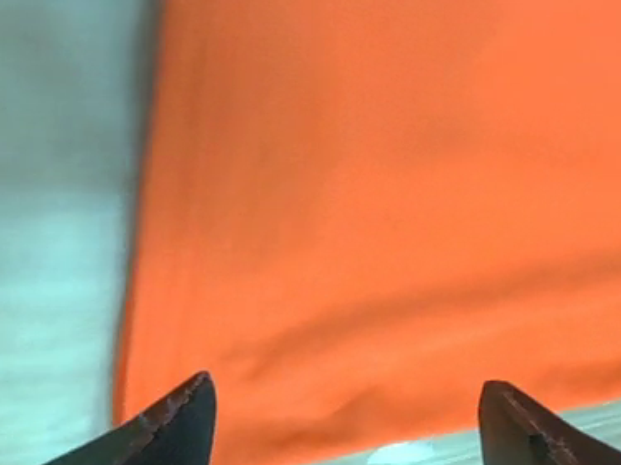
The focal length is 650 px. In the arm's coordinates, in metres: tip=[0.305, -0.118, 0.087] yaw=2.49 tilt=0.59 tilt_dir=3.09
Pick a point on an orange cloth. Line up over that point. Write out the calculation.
Orange cloth: pixel (557, 151)
Going straight down, the gripper lands at: (236, 251)
Offset right in the image ~ 0.131 m
Offset up in the image ~ 0.011 m
Image right, in the arm's axes = (cos(yaw), sin(yaw)) = (cos(2.49), sin(2.49)) = (-0.795, 0.606)
Image up, in the arm's axes = (-sin(yaw), cos(yaw)) = (-0.606, -0.795)
Move = offset right * image right + offset up * image up = 0.131 * (-0.795, 0.606) + 0.011 * (-0.606, -0.795) = (-0.111, 0.071) m
New position = tip + move = (0.305, -0.118) + (-0.111, 0.071) = (0.194, -0.047) m
Distance to move = sqrt((-0.111)**2 + 0.071**2) = 0.132 m
Lined up before the move (within 0.02 m)? 0.132 >= 0.02, so no
